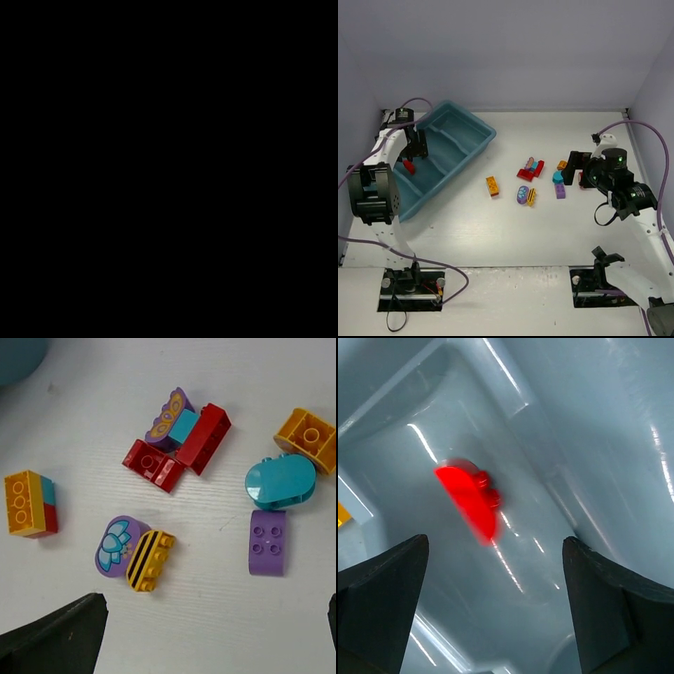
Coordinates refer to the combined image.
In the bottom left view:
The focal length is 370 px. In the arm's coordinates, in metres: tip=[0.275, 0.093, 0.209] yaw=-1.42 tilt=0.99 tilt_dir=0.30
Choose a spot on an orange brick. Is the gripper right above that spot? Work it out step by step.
Orange brick: at (313, 439)
Spot straight below the gripper: (270, 597)
Gap right in the image ≈ 0.044 m
Gap up in the image ≈ 0.139 m
Image right, in the arm's axes = (cos(yaw), sin(yaw)) = (cos(-1.42), sin(-1.42)) = (0.150, -0.989)
Image up, in the arm's axes = (-sin(yaw), cos(yaw)) = (0.989, 0.150)
Move = gap right * image right + gap up * image up = 0.044 * (0.150, -0.989) + 0.139 * (0.989, 0.150) = (0.144, -0.023) m
Goal = tip + move = (0.275, 0.093) + (0.144, -0.023) = (0.419, 0.070) m
Length of the move = sqrt(0.144^2 + (-0.023)^2) = 0.146 m
Lined up (within 0.02 m)? 0.146 >= 0.02, so no
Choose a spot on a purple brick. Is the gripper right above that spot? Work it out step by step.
Purple brick: at (268, 542)
Spot straight below the gripper: (270, 597)
Gap right in the image ≈ 0.001 m
Gap up in the image ≈ 0.050 m
Image right, in the arm's axes = (cos(yaw), sin(yaw)) = (cos(-1.42), sin(-1.42)) = (0.150, -0.989)
Image up, in the arm's axes = (-sin(yaw), cos(yaw)) = (0.989, 0.150)
Move = gap right * image right + gap up * image up = 0.001 * (0.150, -0.989) + 0.050 * (0.989, 0.150) = (0.050, 0.007) m
Goal = tip + move = (0.275, 0.093) + (0.050, 0.007) = (0.325, 0.100) m
Length of the move = sqrt(0.050^2 + 0.007^2) = 0.050 m
Lined up (within 0.02 m)? 0.050 >= 0.02, so no
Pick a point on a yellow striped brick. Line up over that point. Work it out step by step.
Yellow striped brick: at (150, 560)
Spot straight below the gripper: (270, 597)
Gap right in the image ≈ -0.110 m
Gap up in the image ≈ 0.036 m
Image right, in the arm's axes = (cos(yaw), sin(yaw)) = (cos(-1.42), sin(-1.42)) = (0.150, -0.989)
Image up, in the arm's axes = (-sin(yaw), cos(yaw)) = (0.989, 0.150)
Move = gap right * image right + gap up * image up = -0.110 * (0.150, -0.989) + 0.036 * (0.989, 0.150) = (0.019, 0.114) m
Goal = tip + move = (0.275, 0.093) + (0.019, 0.114) = (0.294, 0.207) m
Length of the move = sqrt(0.019^2 + 0.114^2) = 0.116 m
Lined up already (within 0.02 m)? 0.116 >= 0.02, so no
